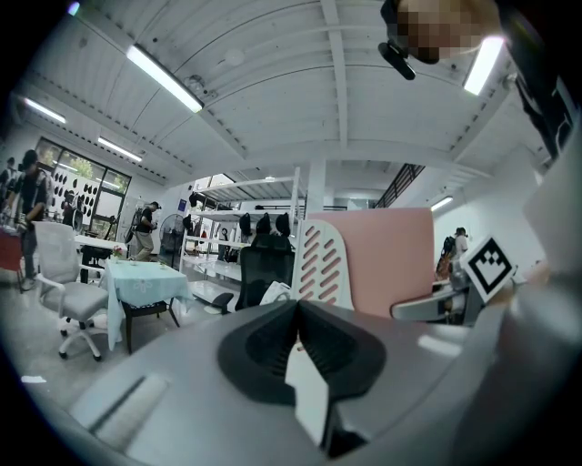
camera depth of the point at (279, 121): 68.7 in
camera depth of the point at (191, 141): 81.2 in
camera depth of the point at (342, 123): 57.2 in
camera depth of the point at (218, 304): 27.3 in
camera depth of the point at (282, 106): 57.8 in
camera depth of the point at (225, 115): 62.2 in
